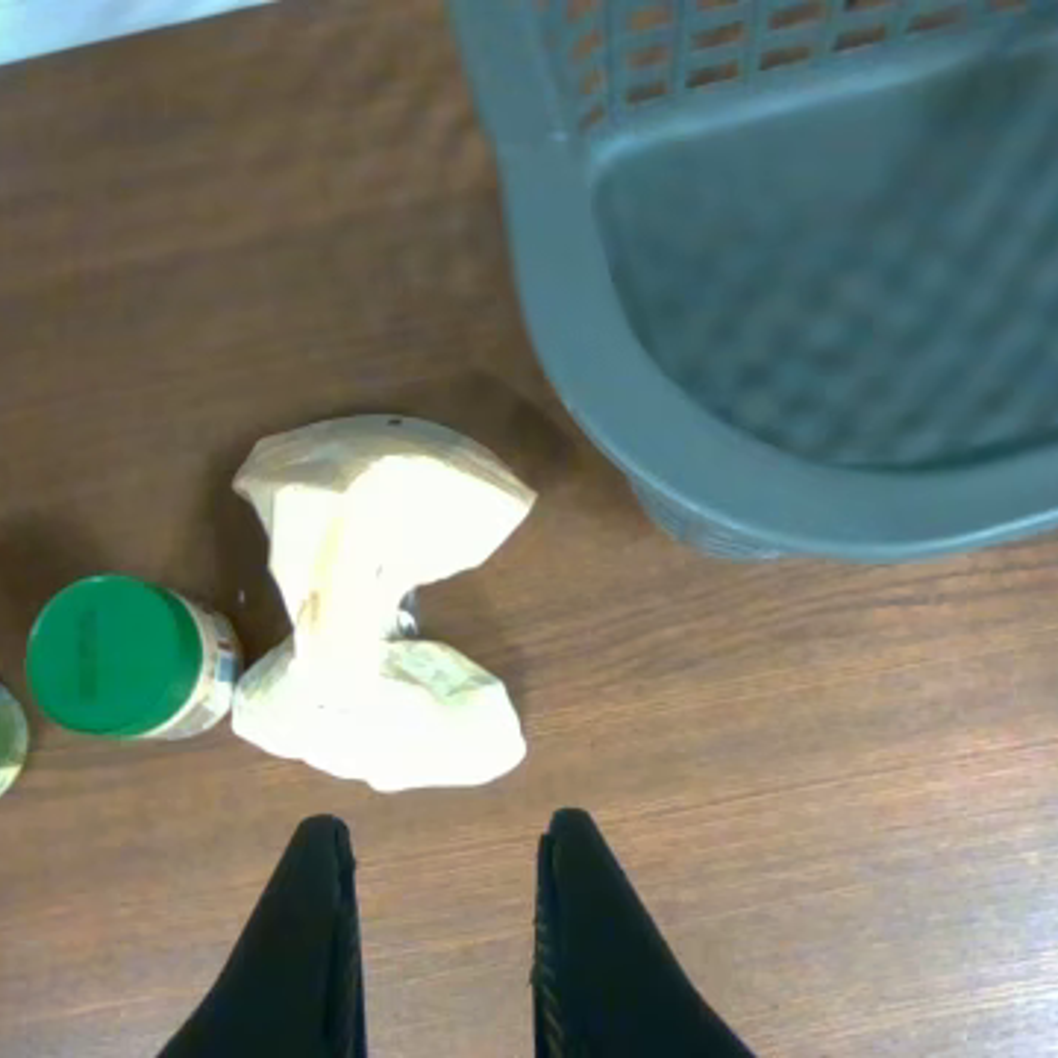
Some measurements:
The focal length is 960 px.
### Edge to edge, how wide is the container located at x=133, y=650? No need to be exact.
Approx. 3 in

